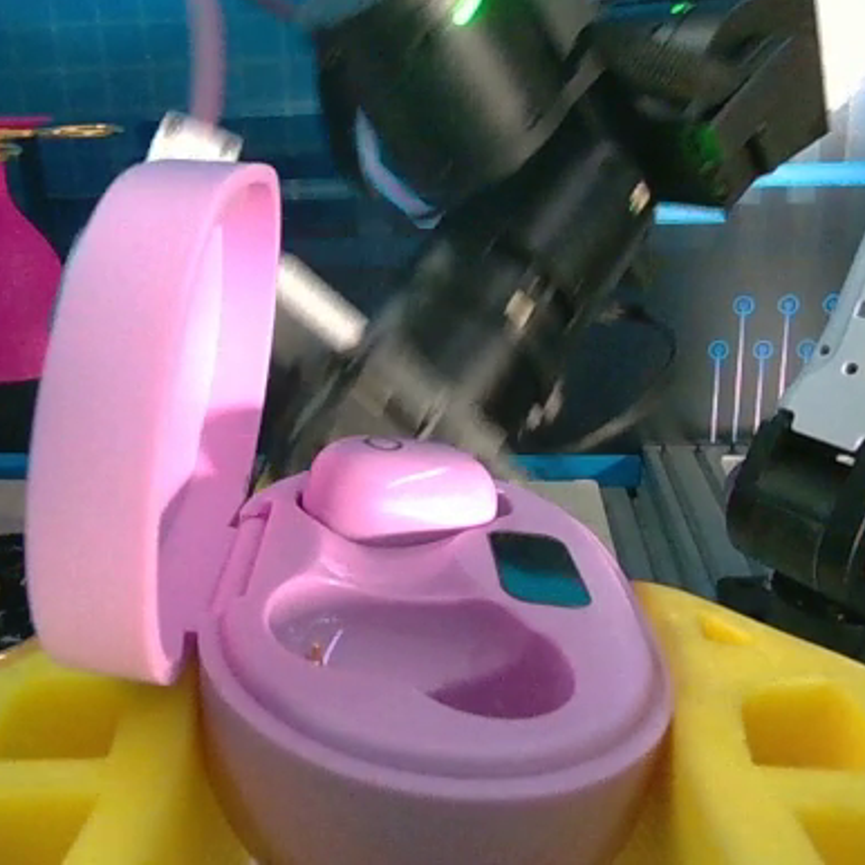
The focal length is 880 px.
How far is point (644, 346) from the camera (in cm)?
73.9
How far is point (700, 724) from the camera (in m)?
0.06
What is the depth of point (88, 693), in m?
0.07
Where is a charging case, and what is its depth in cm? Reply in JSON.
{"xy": [435, 740], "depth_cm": 5.7}
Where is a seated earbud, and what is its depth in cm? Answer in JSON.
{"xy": [377, 489], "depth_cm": 8.3}
